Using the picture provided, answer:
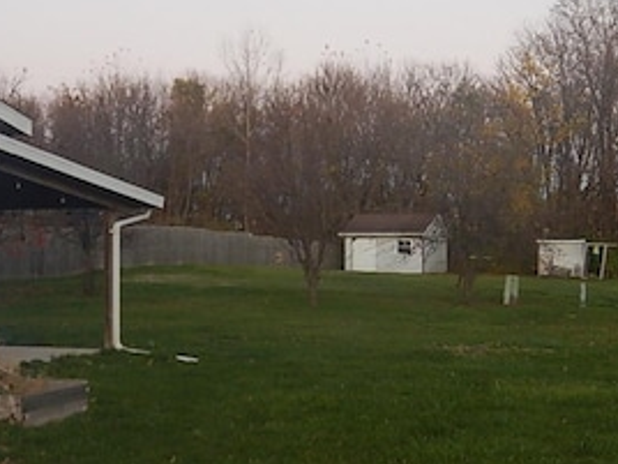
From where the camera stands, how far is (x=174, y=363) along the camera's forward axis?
40.4 ft

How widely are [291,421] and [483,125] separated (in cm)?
4152

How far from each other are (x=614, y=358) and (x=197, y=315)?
10412 mm

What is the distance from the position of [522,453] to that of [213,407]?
3224 millimetres

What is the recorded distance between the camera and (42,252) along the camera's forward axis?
30.6m

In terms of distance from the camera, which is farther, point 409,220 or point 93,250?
point 409,220

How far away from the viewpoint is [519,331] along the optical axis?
61.0ft

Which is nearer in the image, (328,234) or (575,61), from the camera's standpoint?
(328,234)

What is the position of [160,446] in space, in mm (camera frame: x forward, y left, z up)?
(7217, 1125, -1638)

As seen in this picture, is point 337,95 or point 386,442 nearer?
point 386,442

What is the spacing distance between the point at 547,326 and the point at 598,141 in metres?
30.9

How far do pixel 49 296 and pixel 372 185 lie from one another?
27386 millimetres

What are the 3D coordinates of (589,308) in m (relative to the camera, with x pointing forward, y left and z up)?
(24.76, -7.50, -2.04)

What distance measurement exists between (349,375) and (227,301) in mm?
14311

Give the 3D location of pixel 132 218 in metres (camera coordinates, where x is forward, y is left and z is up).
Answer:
(13.78, 2.50, 0.18)

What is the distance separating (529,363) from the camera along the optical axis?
42.5ft

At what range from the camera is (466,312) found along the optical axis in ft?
75.3

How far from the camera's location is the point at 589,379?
1119 cm

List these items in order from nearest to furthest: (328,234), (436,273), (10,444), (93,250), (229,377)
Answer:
(10,444), (229,377), (328,234), (93,250), (436,273)

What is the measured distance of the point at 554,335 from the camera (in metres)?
17.6

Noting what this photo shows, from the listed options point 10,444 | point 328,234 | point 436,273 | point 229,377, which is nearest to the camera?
point 10,444

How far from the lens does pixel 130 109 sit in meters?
49.0

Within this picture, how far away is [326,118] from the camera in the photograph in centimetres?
4277
